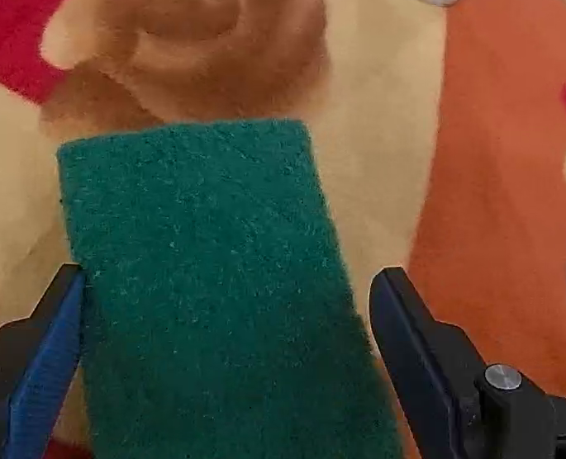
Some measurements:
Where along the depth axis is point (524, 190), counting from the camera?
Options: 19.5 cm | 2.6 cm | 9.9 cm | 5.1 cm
19.5 cm
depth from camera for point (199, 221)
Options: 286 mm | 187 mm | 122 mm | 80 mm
122 mm
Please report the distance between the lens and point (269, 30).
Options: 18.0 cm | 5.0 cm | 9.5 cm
18.0 cm
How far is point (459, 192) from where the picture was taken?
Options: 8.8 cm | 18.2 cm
18.2 cm
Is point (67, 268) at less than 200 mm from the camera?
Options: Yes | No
Yes
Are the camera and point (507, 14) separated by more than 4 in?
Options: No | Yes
Yes
